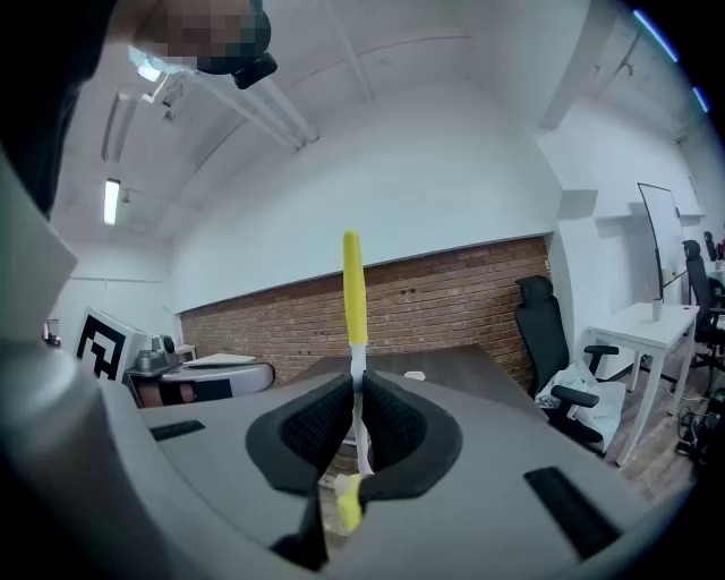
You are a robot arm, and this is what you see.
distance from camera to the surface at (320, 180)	4.2 ft.
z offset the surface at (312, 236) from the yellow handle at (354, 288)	3.8 ft.
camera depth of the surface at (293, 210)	4.4 ft.
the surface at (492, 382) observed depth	1.9 ft.
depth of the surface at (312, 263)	4.2 ft.
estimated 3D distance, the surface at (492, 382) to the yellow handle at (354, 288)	2.7 ft.
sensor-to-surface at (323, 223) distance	4.1 ft.
